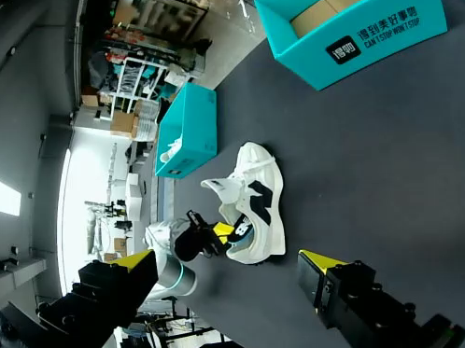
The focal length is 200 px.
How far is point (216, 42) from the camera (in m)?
2.819
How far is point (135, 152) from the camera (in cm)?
354.1
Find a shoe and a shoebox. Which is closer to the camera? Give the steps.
Shoe: at (248, 192), depth ≈ 41.4 cm
Shoebox: at (338, 31), depth ≈ 20.2 cm
Depths: 20.2 < 41.4
Closer: shoebox
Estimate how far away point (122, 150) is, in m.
4.401
